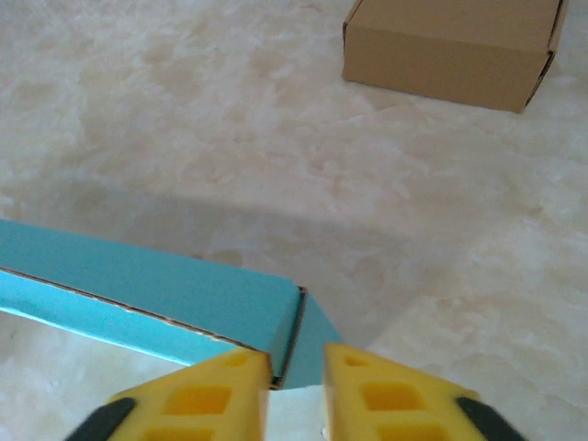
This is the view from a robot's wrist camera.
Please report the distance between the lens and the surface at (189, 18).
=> 42.4cm
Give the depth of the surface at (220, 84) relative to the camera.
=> 35.6cm
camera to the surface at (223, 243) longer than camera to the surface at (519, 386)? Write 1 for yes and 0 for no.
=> 1
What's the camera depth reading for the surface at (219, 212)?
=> 28.1cm
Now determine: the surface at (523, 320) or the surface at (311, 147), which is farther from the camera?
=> the surface at (311, 147)
